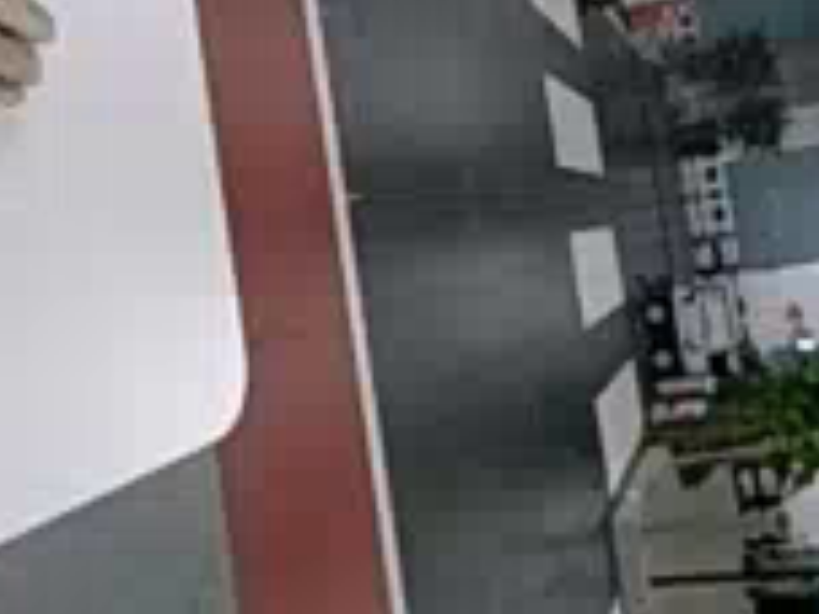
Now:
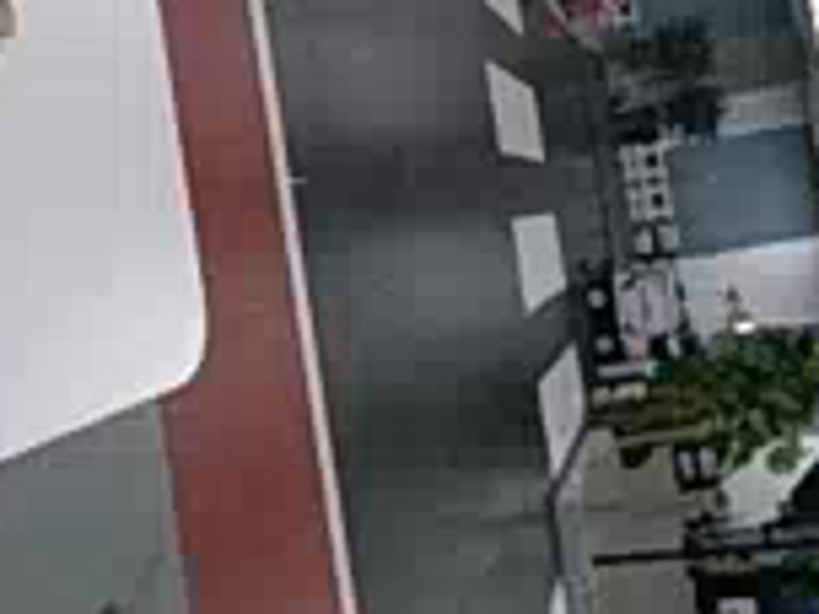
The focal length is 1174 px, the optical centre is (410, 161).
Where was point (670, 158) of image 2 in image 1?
[731, 171]
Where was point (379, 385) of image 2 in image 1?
[434, 404]
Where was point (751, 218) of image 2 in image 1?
[815, 232]
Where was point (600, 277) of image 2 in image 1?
[660, 292]
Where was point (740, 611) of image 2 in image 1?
out of view
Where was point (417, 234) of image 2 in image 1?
[473, 249]
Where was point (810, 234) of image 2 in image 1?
out of view
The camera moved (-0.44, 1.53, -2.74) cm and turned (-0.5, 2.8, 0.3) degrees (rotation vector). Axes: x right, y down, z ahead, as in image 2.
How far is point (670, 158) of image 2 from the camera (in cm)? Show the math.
Match in image 1: (731, 171)
Lens distortion: small
With the camera's turn undone = (731, 171) rotated by (0.5, -2.8, -0.3) degrees = (670, 159)
Parallax in y = 159 - 158 = 1 px, too small to triangulate
Estimated depth ≈ 1129.4 cm
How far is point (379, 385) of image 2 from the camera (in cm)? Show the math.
Match in image 1: (434, 404)
Lens distortion: small
With the camera's turn undone = (434, 404) rotated by (0.5, -2.8, -0.3) degrees = (378, 393)
Parallax in y = 393 - 385 = 8 px, too small to triangulate
Estimated depth ≈ 372.9 cm
